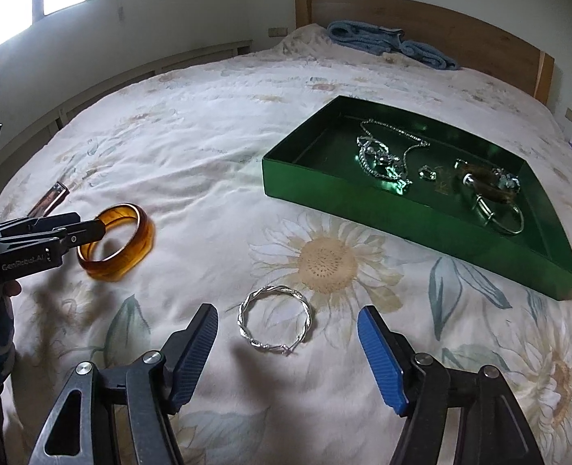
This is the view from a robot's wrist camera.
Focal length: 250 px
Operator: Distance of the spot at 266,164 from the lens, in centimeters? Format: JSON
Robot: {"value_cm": 18.6}
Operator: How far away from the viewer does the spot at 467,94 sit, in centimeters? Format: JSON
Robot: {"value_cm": 66.4}
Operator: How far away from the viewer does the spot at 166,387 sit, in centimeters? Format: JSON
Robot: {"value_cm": 6.1}
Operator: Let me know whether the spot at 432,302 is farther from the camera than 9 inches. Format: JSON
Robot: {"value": false}
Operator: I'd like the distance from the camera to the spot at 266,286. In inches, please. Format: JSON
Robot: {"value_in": 5.7}
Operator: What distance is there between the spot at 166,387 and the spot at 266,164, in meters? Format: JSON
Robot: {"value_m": 0.161}
